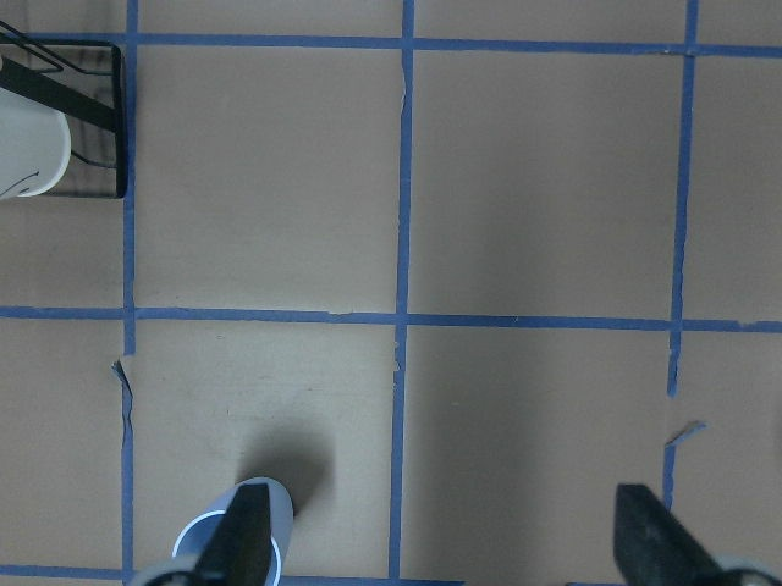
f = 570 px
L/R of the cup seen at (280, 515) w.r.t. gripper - left
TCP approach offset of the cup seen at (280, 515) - 28 centimeters
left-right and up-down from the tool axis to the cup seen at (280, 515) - left: 11 centimeters and down: 15 centimeters
